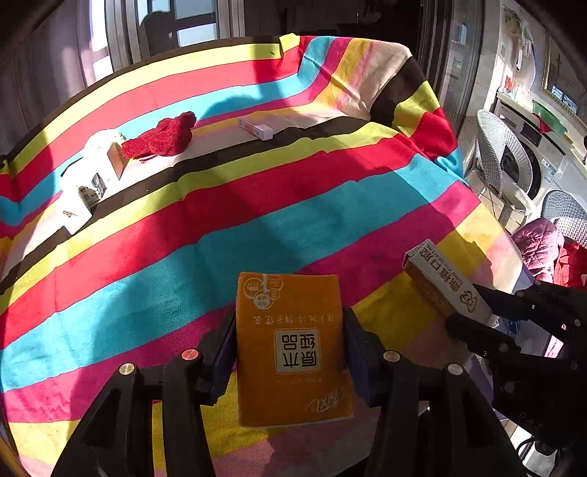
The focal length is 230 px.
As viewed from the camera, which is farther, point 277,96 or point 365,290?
point 277,96

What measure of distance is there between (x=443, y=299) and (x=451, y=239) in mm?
89

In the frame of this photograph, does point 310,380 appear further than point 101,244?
No

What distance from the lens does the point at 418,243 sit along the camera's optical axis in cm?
17.5

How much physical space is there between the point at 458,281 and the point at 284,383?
13.3 centimetres

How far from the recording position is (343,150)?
0.269 metres

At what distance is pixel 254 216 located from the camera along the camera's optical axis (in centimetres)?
19.2

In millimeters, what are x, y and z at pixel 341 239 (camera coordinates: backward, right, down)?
(-177, 41, -11)

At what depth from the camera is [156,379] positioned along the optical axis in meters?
0.065

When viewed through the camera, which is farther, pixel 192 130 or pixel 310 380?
pixel 192 130

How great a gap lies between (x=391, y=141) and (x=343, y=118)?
0.308 ft

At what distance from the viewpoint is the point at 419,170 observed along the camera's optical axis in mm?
240

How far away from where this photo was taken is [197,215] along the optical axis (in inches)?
7.59

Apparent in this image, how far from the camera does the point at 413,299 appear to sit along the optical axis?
0.145 meters

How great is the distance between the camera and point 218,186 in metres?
0.219

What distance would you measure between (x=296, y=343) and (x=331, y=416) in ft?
0.126

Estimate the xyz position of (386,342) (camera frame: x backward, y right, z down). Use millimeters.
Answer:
(-127, 62, 56)

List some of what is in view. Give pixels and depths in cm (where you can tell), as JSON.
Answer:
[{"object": "small white tube box", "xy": [257, 128], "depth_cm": 28.3}, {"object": "washing machine", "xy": [543, 157]}, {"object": "striped cloth", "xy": [257, 190], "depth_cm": 21.5}, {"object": "orange tissue pack", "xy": [294, 349], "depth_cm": 9.2}]
